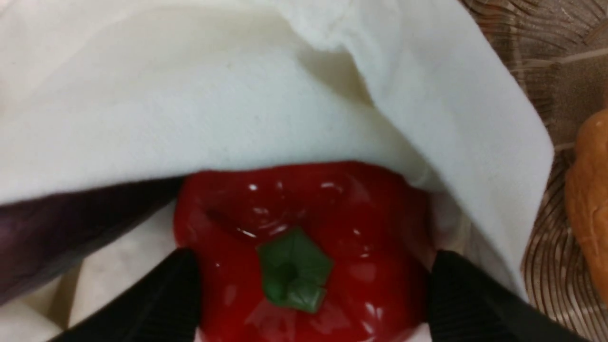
**Question:** Give the pixel coordinates of the green stem. Answer in JSON.
**Answer:** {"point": [294, 267]}

**Question:** what is distance of pixel (469, 248) to the camera
[cm] Answer in JSON.
**Answer:** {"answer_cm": 11.5}

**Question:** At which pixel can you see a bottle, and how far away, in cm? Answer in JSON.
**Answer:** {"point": null, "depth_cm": null}

**Question:** I need the actual distance from pixel (445, 125) to pixel (141, 155), not the on-screen one. [cm] Answer in JSON.
**Answer:** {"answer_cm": 6.5}

